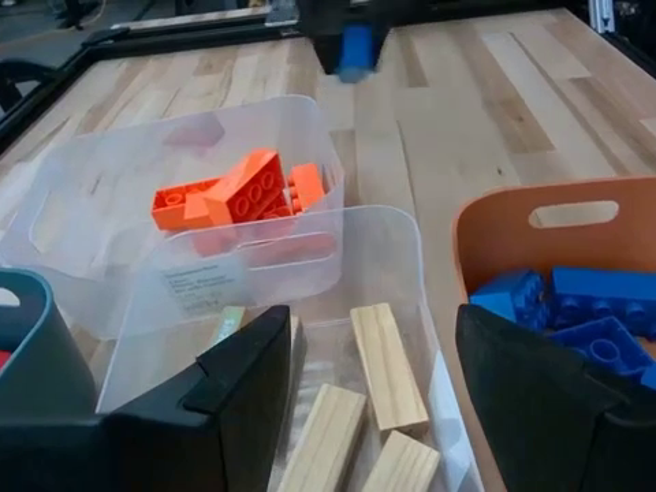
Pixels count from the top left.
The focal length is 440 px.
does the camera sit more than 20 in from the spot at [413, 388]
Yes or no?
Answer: no
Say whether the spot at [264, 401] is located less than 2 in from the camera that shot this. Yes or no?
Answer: no
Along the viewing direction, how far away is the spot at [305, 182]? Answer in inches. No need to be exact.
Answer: roughly 13 in
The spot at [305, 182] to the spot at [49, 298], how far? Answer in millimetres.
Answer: roughly 178 mm
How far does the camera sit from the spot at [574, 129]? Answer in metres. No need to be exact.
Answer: roughly 0.41 m
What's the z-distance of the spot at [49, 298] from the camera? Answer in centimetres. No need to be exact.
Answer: roughly 21 cm
